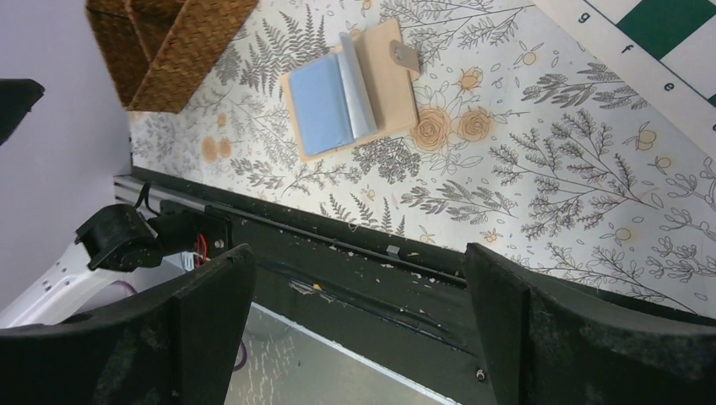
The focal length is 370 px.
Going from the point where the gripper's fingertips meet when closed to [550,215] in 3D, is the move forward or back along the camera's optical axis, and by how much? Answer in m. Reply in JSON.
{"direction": "forward", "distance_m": 0.139}

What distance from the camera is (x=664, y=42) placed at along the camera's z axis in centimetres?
23.3

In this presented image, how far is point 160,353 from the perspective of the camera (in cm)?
8.0

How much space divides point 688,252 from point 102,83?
908 millimetres

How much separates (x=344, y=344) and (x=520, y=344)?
0.36 m

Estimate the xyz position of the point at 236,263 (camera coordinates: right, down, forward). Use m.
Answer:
(-0.044, 0.020, 0.128)

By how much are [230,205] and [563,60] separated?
0.45 metres

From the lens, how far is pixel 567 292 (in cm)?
9.3

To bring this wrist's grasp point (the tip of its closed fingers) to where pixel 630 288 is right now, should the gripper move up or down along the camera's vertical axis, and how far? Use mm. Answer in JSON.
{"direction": "down", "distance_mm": 42}

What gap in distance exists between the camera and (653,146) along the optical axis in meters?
0.24

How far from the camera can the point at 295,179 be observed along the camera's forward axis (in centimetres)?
44.7

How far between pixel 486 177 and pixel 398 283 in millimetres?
143

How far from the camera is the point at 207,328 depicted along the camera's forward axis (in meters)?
0.10

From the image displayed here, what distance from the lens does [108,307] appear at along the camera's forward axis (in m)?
0.08

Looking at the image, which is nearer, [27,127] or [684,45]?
[684,45]

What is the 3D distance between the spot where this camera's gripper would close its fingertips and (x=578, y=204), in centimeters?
20.9

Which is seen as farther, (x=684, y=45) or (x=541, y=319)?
(x=684, y=45)

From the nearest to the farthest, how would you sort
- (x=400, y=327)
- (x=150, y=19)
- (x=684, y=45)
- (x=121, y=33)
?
(x=684, y=45), (x=400, y=327), (x=150, y=19), (x=121, y=33)

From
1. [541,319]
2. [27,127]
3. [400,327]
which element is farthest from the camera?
[27,127]

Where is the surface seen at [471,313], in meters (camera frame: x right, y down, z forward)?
(0.102, 0.099, 0.338)

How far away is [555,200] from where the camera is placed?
0.933ft

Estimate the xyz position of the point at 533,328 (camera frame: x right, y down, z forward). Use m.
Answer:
(0.043, 0.030, 0.090)

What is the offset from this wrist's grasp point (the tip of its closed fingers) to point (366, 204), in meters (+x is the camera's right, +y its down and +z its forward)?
(0.007, -0.021, 0.241)

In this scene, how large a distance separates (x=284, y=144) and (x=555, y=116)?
11.71 inches

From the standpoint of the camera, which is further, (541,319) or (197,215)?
(197,215)

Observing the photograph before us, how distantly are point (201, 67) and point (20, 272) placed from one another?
53.8cm

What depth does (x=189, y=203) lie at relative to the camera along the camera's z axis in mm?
591
